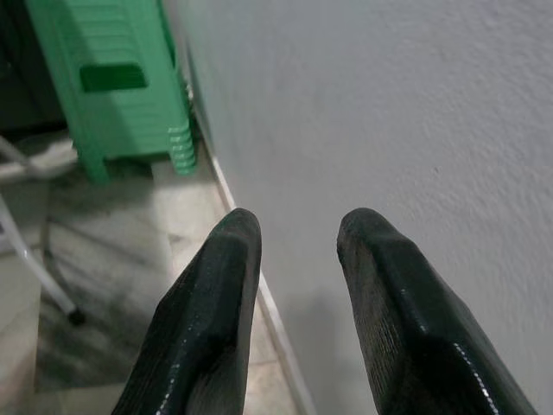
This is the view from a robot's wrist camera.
* **sensor-to-point at <443, 193> distance:** 21.5 cm
* **the point at <312, 177> or the point at <457, 137> in front:** the point at <457, 137>
* **the point at <101, 282> depth from viewpoint:** 86.1 cm
* **estimated depth of the point at <254, 270>:** 7.9 cm
